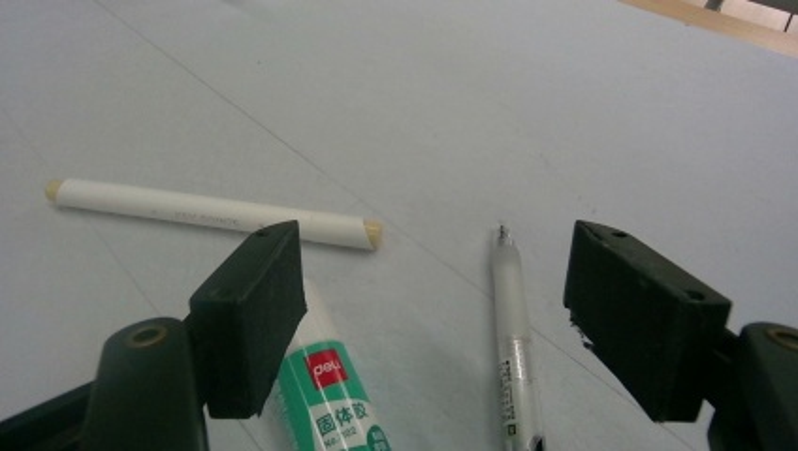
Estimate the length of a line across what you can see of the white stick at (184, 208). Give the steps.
Actual size ≈ 14.8 cm
Endpoints: (46, 189), (381, 236)
Size in pixels = √((381 - 46)² + (236 - 189)²) = 338 px
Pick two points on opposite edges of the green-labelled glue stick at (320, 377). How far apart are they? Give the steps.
Actual size ≈ 2.2 cm
Endpoints: (278, 397), (350, 364)
Size in pixels = √((350 - 278)² + (397 - 364)²) = 79 px
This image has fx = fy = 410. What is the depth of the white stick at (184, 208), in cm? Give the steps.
Distance from the camera = focal length · actual size / size in pixels = 410 · 14.8 / 338 = 18.0 cm
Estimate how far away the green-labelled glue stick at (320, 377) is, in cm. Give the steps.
Distance from the camera = focal length · actual size / size in pixels = 410 · 2.2 / 79 = 11.4 cm
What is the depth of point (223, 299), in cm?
6.5
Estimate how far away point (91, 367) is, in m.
0.14
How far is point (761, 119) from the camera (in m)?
0.24
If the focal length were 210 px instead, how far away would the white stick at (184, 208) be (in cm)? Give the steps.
Distance from the camera = focal length · actual size / size in pixels = 210 · 14.8 / 338 = 9.2 cm
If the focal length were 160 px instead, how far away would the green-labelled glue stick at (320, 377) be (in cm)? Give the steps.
Distance from the camera = focal length · actual size / size in pixels = 160 · 2.2 / 79 = 4.5 cm
